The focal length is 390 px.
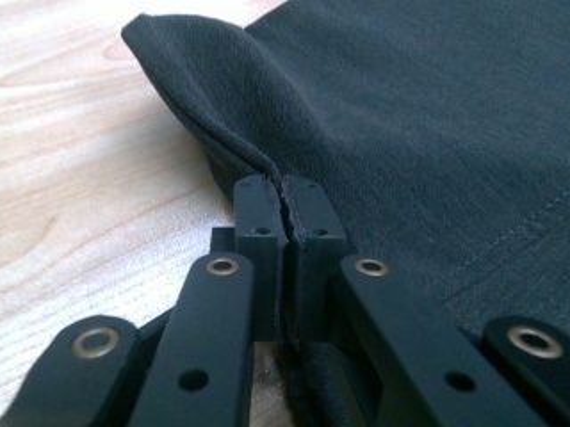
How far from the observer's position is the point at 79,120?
0.507 feet

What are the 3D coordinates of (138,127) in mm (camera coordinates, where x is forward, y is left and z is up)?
(157, 62, 36)

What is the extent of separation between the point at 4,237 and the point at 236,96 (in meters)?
0.10

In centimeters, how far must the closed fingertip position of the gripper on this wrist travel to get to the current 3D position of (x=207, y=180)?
5.0

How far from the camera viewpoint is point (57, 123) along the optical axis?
0.15m

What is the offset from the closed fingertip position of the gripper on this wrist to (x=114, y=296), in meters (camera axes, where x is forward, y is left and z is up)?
(0.018, 0.052, -0.033)

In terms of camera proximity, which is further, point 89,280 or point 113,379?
point 89,280

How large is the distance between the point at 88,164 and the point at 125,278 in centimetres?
5.1

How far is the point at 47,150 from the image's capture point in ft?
0.48

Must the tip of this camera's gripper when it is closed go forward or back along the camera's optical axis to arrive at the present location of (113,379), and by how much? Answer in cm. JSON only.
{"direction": "back", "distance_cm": 5.7}

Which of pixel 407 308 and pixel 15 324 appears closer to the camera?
pixel 407 308

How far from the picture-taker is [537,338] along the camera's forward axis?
65mm

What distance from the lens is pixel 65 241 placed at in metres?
0.13

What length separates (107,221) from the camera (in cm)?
13.7

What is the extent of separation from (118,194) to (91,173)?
15 millimetres

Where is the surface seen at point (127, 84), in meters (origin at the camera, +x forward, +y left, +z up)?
(0.167, 0.070, 0.058)

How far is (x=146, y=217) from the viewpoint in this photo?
0.14 meters

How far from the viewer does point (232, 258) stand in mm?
79

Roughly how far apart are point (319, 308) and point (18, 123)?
14.5cm

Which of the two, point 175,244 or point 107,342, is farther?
point 175,244

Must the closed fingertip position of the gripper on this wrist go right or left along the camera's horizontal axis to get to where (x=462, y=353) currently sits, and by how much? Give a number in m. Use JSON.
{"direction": "right", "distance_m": 0.031}

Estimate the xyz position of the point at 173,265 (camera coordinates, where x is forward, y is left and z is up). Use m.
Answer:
(0.133, 0.039, -0.018)

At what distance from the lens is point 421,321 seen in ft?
0.21

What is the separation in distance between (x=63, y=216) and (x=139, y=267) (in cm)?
3.6

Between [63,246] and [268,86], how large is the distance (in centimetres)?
9.4
